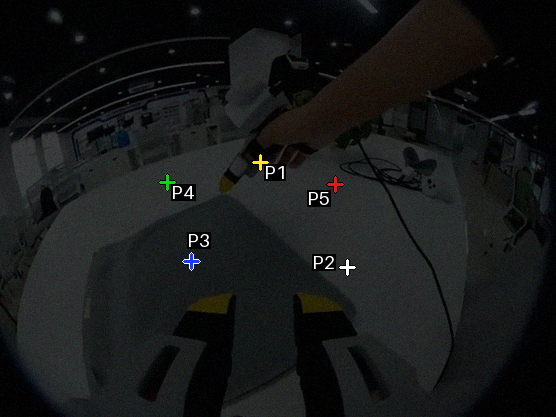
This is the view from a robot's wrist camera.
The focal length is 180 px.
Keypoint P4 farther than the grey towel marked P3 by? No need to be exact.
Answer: 290 mm.
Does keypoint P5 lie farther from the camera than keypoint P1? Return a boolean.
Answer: True
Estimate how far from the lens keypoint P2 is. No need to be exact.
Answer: 243 mm.
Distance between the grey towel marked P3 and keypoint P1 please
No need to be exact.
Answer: 188 mm.
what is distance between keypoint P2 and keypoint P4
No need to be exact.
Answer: 586 mm.
